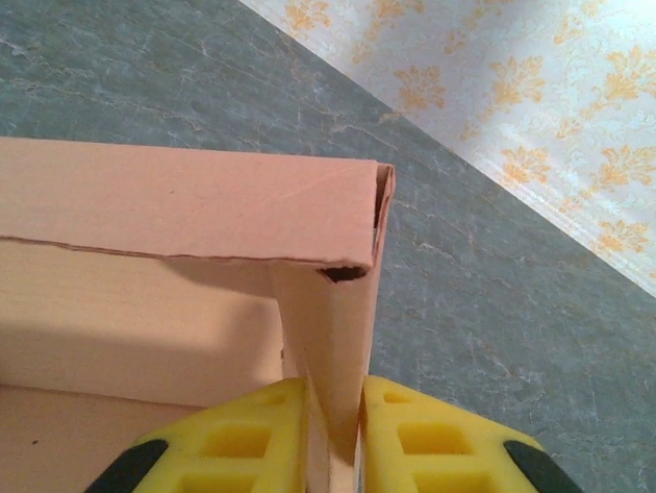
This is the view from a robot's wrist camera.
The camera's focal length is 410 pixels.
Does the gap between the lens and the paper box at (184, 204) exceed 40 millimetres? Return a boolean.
True

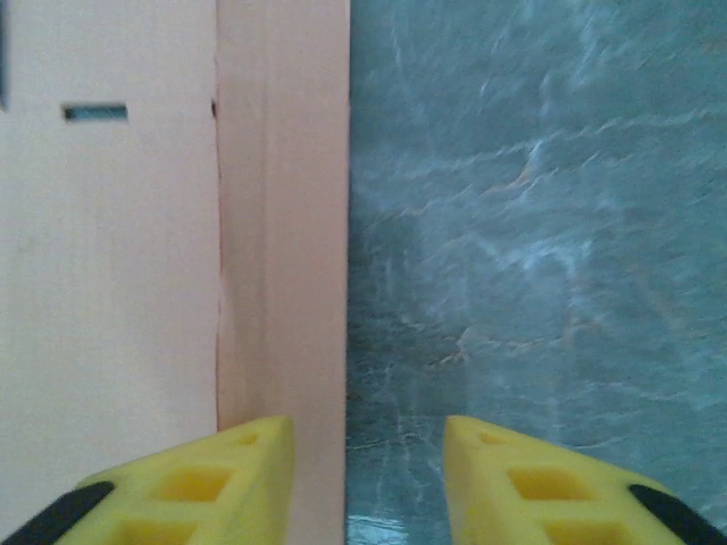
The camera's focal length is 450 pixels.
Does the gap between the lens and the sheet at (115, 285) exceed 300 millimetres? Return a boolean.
False

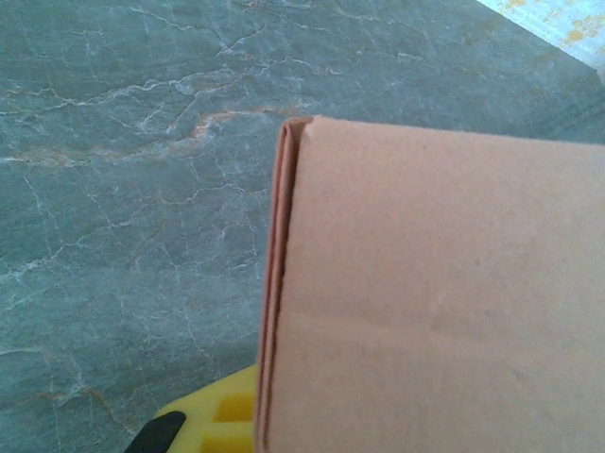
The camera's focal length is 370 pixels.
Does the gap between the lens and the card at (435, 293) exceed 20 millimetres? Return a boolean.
True

